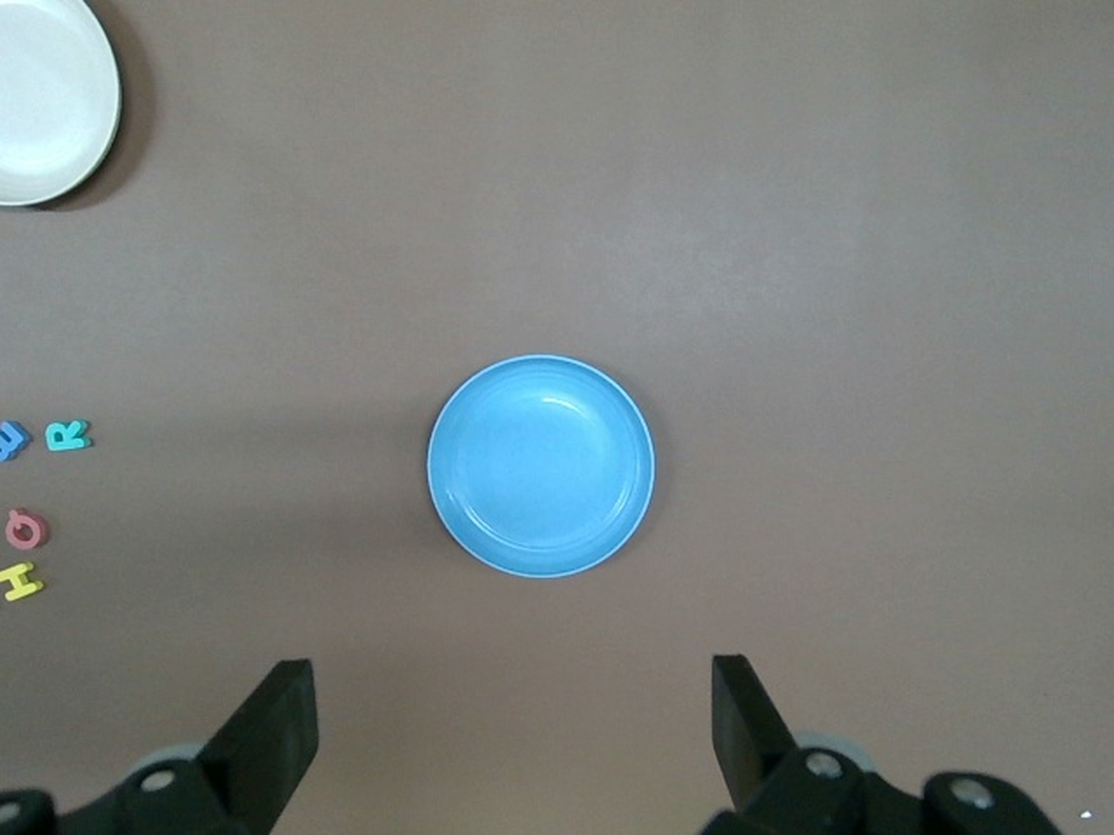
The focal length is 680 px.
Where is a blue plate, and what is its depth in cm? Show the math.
Position in the image: (542, 467)
Edges: (427, 467), (655, 467)
Size in the image = 655 - 427 = 228 px
Physical size ~ 19.9 cm
Distance from the camera = focal length * physical size / size in the image = 680 * 19.9 / 228 = 59.4 cm
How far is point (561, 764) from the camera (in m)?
0.649
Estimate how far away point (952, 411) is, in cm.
59.4
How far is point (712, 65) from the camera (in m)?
0.563
